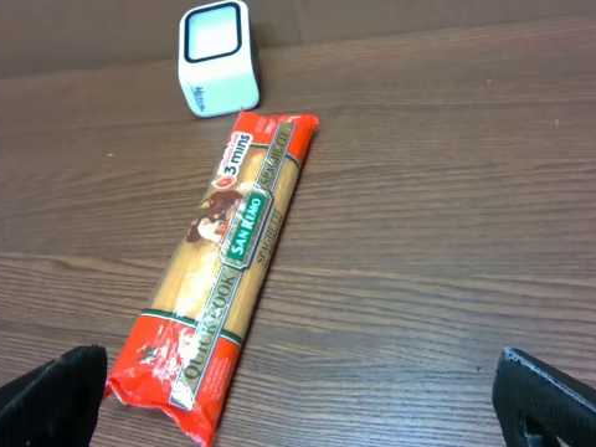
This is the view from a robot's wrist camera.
Question: distance left right from fingers to the long packet @ <171, 371> (metres)? Leave out the unit. Count left as positive.
Answer: 0.083

Question: Determine the axial distance between the fingertips and the long packet @ <171, 371>. In metres, please. Leave out the unit.
Answer: 0.126

